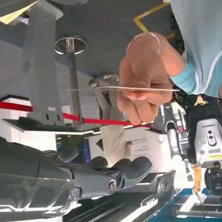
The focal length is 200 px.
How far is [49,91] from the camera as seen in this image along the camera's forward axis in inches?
57.32

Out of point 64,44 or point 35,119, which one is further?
point 64,44

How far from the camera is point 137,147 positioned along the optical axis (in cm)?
825.2

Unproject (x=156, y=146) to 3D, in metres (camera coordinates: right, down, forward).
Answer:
(1.763, 1.391, 7.921)

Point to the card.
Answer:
[101, 88]

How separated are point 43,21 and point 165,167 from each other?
23.621ft

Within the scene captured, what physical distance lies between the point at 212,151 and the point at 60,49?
181.9 cm

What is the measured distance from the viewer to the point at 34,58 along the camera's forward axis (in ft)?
4.687

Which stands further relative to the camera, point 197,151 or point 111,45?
point 111,45

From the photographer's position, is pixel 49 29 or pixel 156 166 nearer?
pixel 49 29

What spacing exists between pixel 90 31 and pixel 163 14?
0.720m

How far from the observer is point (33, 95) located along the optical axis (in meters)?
1.401

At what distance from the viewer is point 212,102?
175.8cm

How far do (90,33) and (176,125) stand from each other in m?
1.256

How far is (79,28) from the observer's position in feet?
6.427

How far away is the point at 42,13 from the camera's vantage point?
155.7 centimetres

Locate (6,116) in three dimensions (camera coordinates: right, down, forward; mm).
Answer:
(-1853, 87, 3475)

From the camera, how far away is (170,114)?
6.131 feet
